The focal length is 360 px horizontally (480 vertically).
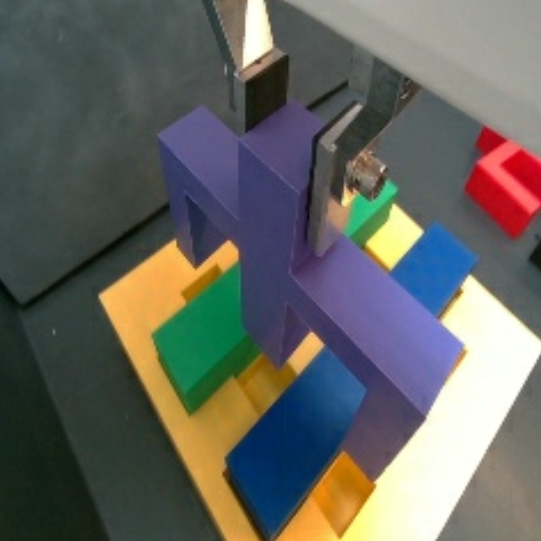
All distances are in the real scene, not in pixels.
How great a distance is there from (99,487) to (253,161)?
0.220m

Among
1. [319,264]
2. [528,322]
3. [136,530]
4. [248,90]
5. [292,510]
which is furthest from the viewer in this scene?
[528,322]

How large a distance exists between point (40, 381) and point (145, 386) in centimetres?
10.9

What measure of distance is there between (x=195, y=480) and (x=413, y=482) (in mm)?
128

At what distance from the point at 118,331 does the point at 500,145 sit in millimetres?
442

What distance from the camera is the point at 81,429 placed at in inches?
10.57

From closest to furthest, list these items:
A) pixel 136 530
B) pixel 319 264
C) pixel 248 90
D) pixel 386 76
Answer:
pixel 386 76 → pixel 248 90 → pixel 319 264 → pixel 136 530

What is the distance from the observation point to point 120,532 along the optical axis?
0.782 feet

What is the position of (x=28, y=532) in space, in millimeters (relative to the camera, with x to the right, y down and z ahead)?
(-116, 94, 170)

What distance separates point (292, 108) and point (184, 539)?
0.218 m

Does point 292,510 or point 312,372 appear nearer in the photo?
point 292,510

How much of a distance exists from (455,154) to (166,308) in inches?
14.69

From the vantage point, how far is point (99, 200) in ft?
1.085

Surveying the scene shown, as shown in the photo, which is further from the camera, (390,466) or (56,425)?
(56,425)

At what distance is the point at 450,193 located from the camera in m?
0.405

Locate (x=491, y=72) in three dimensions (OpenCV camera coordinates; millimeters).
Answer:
(37, -25, 59)

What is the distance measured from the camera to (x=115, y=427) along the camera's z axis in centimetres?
27.1

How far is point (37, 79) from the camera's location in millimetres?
299

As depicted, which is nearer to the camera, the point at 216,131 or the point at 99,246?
the point at 216,131

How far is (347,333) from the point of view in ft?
0.444

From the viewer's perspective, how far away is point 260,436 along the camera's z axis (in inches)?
7.57

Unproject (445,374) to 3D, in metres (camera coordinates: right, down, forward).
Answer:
(0.064, 0.029, 0.130)

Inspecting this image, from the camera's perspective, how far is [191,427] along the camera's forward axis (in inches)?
8.67
